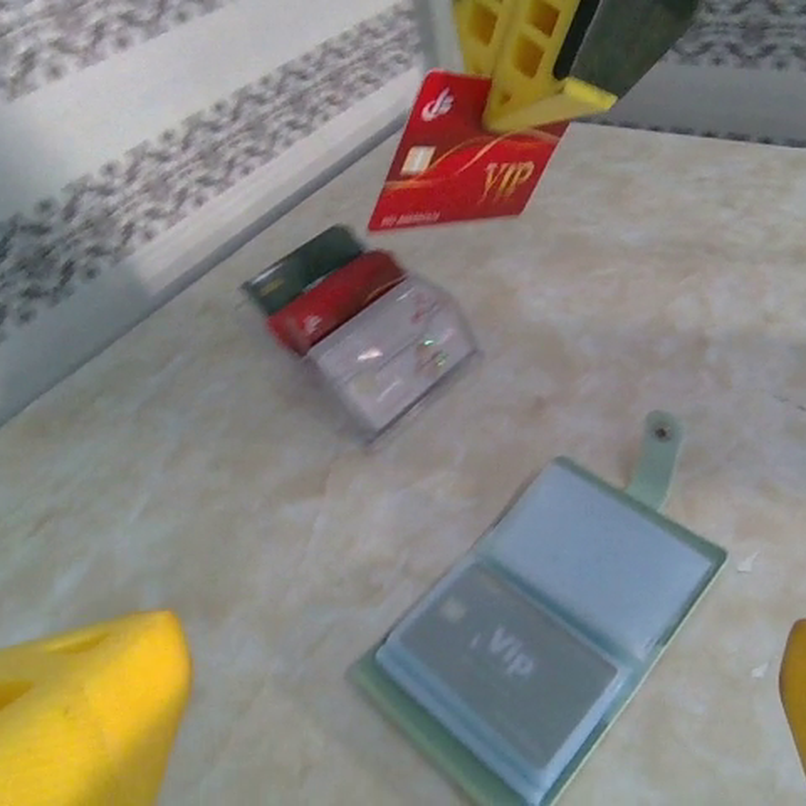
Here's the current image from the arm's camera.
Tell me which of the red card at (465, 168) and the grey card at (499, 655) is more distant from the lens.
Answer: That's the grey card.
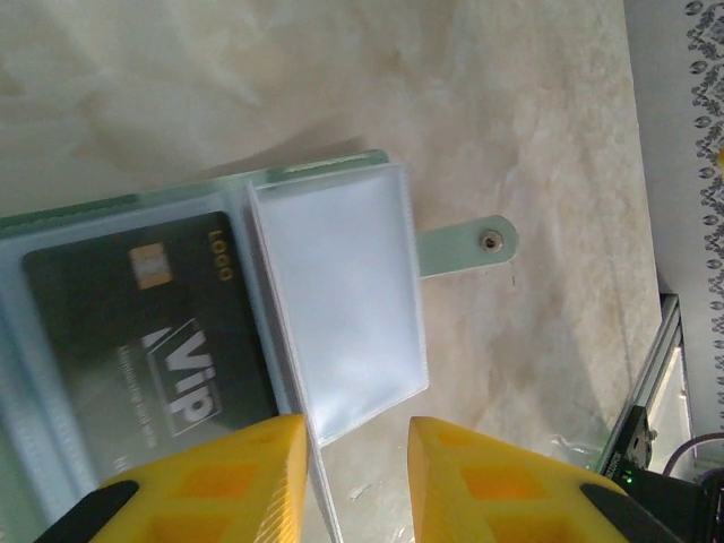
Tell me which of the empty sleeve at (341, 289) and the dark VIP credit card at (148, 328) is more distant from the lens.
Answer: That's the empty sleeve.
